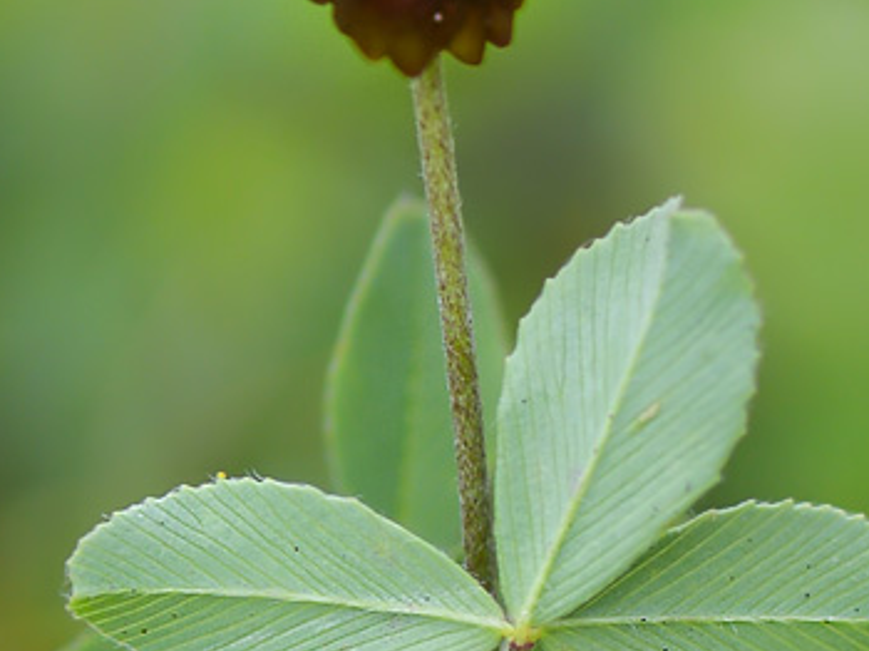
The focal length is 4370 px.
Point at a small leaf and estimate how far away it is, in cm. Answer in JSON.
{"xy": [276, 595], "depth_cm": 15.8}
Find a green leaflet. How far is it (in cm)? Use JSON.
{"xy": [621, 403], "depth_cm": 16.1}
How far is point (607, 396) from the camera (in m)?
0.161
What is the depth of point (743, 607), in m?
0.160
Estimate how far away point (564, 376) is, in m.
0.161
